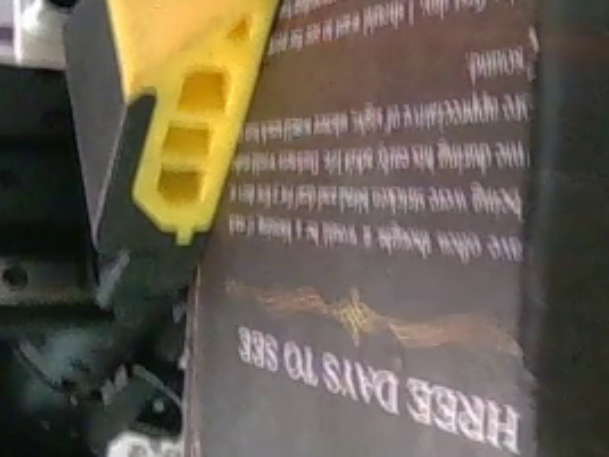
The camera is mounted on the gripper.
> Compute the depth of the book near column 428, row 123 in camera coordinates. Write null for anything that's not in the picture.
13.0 cm
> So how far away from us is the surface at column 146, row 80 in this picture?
17.1 cm
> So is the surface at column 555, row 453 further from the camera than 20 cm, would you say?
Nope
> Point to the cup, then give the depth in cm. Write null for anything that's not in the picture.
null
